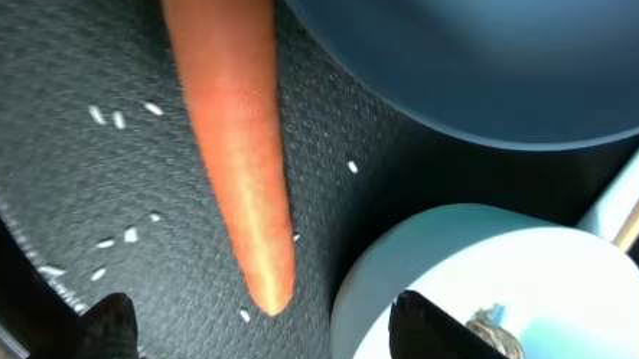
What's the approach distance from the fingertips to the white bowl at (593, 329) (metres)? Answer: 0.063
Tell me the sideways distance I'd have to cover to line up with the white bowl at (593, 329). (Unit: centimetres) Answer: right: 13.1
